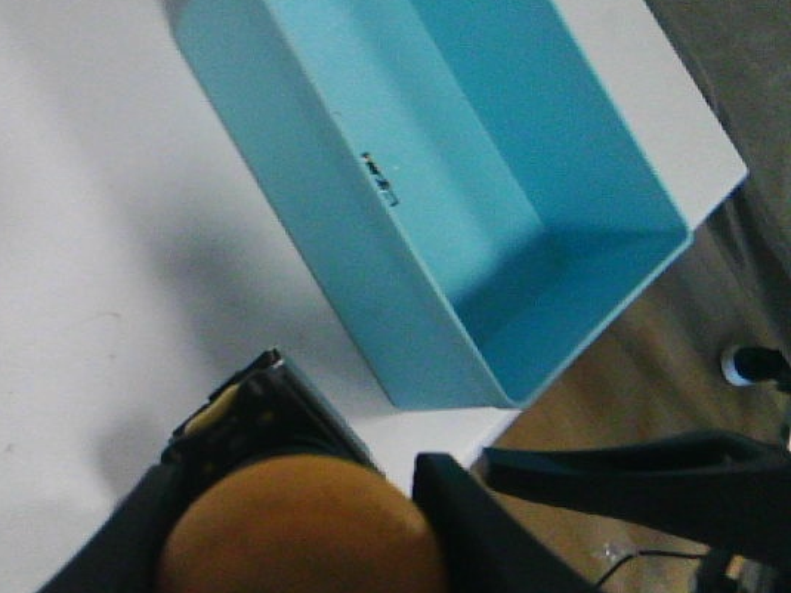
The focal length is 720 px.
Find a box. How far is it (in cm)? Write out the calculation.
Position in the image: (414, 108)
Opposite edges: (286, 225), (578, 49)
Span in pixels = sqrt((578 - 286)^2 + (225 - 49)^2) = 341 px
Actual span: about 24.5 cm
Distance from the camera = focal length * actual span / span in pixels = 720 * 24.5 / 341 = 51.7 cm
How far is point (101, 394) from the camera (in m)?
0.383
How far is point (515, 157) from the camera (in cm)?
58.0
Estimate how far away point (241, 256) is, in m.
0.446
